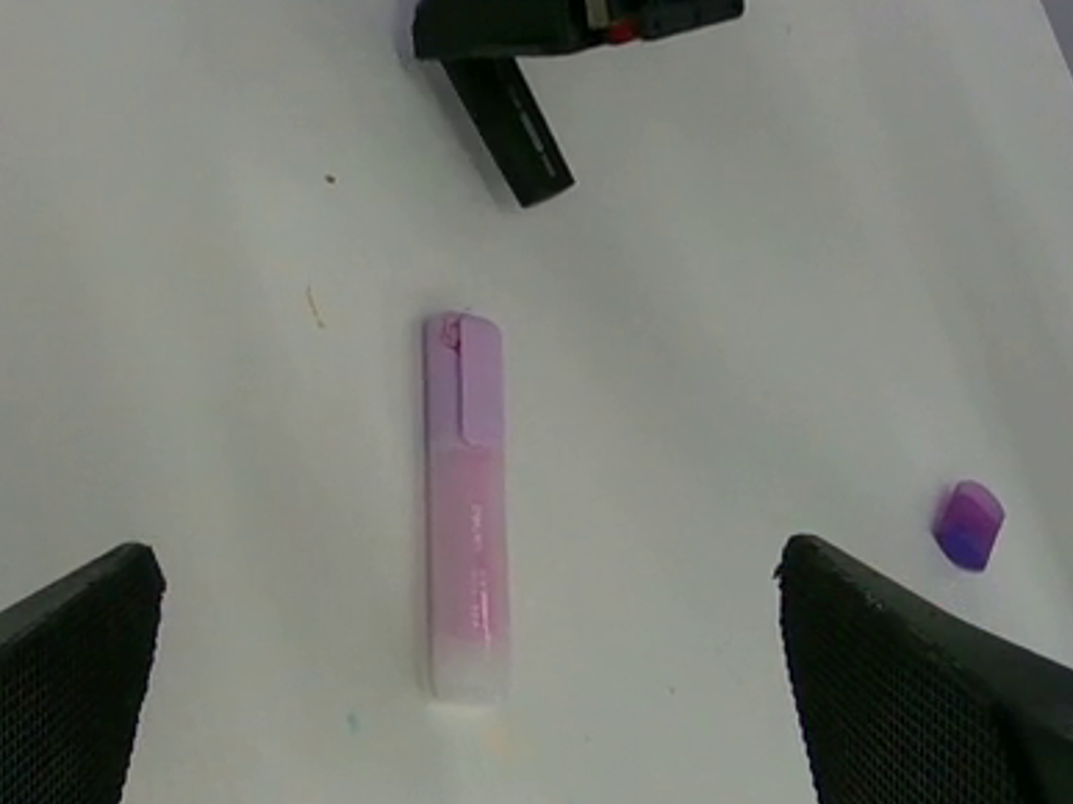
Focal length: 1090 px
Q1. Tell me which of the pale pink marker and the small stubby purple cap @ 971,519 sits nearer to the lens.
A1. The pale pink marker

Q2. The pale pink marker — real length?
A2. 114mm

Q3. Hey, how wide's the pale pink marker?
A3. 23mm

Q4. How far from the pale pink marker @ 467,395 is the small stubby purple cap @ 971,519?
A4. 250mm

